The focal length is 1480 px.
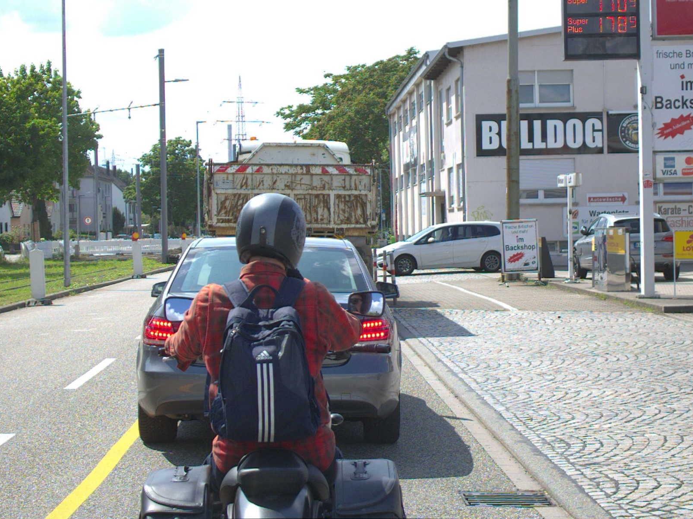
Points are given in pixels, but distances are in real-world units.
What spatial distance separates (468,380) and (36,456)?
18.9 feet

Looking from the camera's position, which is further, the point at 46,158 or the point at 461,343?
the point at 46,158

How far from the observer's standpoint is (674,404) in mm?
12110

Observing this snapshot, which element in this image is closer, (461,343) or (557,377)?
(557,377)

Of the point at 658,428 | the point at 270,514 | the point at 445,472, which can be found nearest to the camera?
the point at 270,514

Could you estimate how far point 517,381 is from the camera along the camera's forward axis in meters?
14.6

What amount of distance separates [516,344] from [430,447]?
8124 millimetres

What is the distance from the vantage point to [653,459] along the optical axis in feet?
31.6

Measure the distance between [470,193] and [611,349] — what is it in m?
35.6

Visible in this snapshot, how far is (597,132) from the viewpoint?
163 ft

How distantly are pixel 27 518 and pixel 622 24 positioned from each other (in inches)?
769

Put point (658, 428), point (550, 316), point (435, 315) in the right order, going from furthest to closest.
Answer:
point (435, 315)
point (550, 316)
point (658, 428)

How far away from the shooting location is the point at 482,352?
1767 cm

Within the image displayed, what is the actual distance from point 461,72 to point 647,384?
4156cm

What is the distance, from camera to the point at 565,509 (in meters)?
8.35

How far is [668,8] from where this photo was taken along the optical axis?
25549 millimetres

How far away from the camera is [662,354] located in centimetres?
1655

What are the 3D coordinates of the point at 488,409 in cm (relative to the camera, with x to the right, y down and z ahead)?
(120, 126, 1256)

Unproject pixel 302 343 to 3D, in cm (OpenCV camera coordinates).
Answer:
(-14, 26, 469)

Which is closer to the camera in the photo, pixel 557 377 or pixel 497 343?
pixel 557 377

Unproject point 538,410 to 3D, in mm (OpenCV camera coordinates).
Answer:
(1571, 1232, 12192)

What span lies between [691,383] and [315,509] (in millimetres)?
9574

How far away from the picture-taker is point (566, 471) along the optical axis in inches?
372
